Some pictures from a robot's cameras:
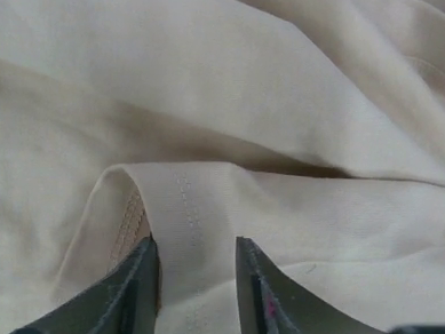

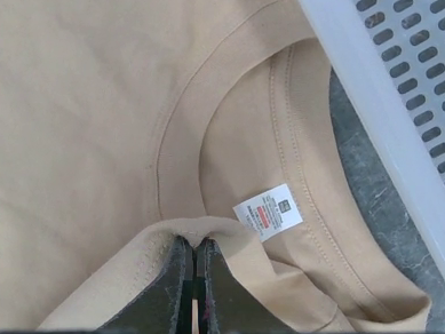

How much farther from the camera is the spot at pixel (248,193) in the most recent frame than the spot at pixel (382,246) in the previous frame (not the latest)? 0.074 m
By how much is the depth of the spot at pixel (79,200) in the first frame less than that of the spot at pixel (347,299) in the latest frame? 0.085 m
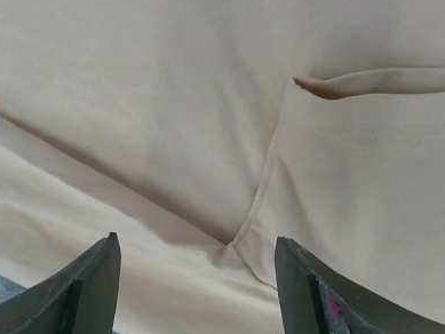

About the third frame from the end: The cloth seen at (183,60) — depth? 0.157 m
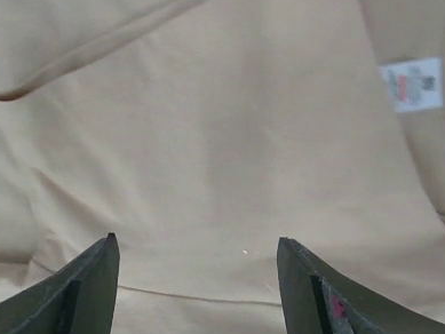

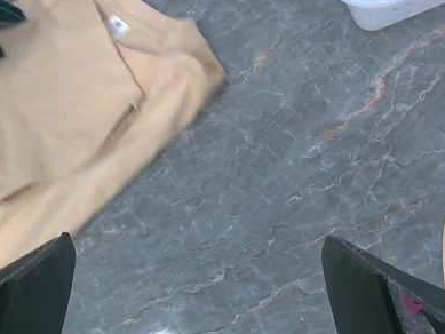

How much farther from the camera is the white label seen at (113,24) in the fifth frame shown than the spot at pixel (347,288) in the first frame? 0.310 m
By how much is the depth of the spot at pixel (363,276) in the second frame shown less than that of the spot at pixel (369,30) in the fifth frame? 0.171 m
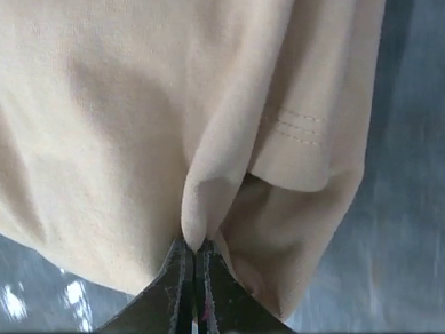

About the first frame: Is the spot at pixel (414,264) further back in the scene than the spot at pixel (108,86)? yes
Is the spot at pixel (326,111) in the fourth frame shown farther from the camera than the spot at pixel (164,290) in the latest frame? yes
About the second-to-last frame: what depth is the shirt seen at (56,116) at 0.470 m
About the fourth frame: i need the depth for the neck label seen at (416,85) 0.228 m
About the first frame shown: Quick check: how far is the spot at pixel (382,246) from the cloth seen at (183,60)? 0.104 m
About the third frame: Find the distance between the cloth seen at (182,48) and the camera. 0.220 m
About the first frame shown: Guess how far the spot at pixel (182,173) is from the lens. 0.149 m
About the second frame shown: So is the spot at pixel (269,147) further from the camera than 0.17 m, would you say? yes
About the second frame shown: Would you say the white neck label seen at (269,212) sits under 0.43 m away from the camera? yes
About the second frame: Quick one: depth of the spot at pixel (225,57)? 0.240 m
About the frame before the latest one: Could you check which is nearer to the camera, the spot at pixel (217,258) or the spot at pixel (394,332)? the spot at pixel (394,332)
